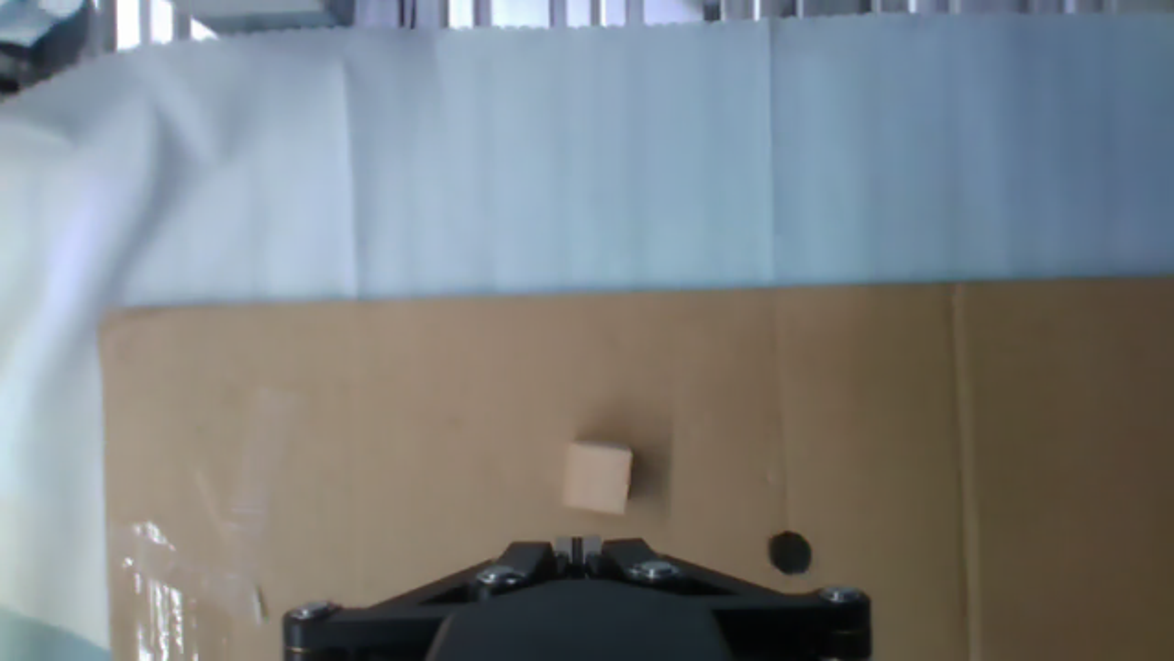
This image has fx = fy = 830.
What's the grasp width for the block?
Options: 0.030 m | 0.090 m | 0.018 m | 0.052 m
0.030 m
